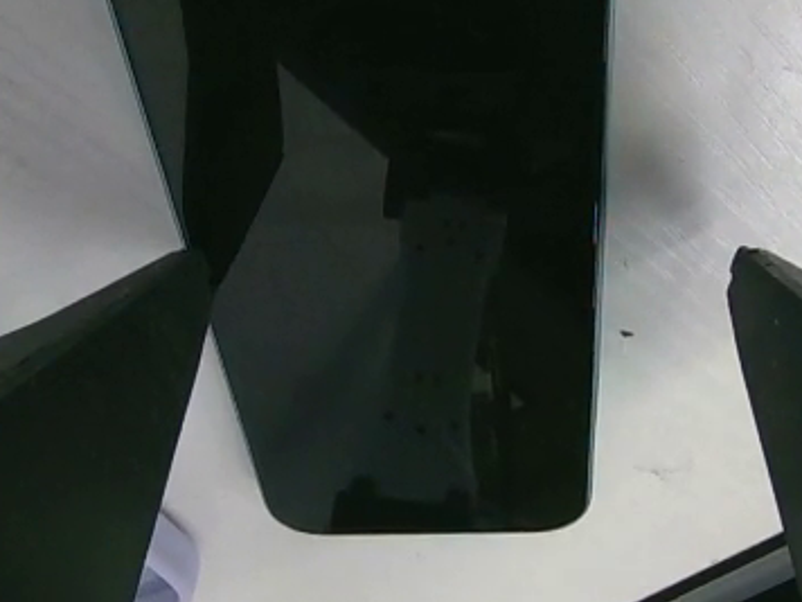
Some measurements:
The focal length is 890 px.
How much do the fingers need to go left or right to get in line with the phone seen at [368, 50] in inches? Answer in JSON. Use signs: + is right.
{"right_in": -0.5}
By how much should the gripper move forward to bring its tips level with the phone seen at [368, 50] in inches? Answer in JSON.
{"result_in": 0.5}
